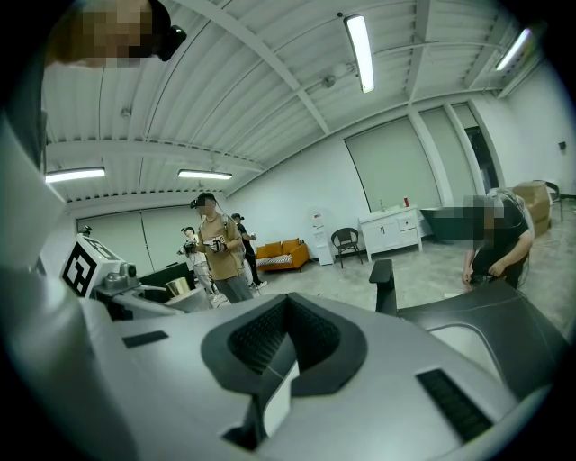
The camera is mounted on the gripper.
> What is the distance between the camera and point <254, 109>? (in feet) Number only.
5.3
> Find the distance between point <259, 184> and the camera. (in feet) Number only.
12.4
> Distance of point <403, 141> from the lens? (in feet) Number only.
6.6
